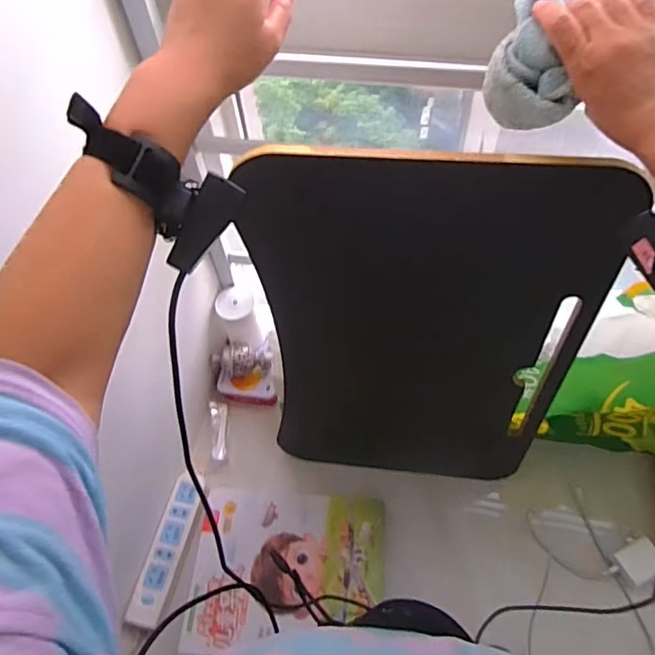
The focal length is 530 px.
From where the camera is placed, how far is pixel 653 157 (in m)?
0.370

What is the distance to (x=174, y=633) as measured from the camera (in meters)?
0.767

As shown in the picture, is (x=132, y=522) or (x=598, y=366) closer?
(x=598, y=366)

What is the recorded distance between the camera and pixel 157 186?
0.332 meters

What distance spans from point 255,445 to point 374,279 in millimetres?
439

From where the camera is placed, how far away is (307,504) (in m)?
0.869

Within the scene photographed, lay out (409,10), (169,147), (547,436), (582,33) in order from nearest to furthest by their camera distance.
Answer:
(169,147) → (582,33) → (409,10) → (547,436)

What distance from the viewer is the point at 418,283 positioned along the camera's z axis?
0.649m

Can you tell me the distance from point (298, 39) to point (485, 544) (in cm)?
75.7

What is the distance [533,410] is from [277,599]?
0.472 metres

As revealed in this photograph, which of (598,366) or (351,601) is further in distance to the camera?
(351,601)

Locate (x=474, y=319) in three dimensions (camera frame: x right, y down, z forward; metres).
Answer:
(0.182, -0.010, 0.651)

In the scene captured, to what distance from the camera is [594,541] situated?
0.831m

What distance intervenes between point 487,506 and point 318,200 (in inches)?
22.53

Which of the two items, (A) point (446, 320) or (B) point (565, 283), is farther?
(A) point (446, 320)

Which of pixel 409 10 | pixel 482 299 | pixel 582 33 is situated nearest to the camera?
pixel 582 33

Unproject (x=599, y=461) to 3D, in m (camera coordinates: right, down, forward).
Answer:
(0.455, 0.223, 0.881)

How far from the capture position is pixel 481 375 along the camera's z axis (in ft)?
2.236

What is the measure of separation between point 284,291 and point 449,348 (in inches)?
8.79

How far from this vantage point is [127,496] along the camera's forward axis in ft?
2.727

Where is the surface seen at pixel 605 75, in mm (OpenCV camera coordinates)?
(203, -184, 385)

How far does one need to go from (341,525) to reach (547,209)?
22.43 inches

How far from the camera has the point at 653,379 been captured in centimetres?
69.8
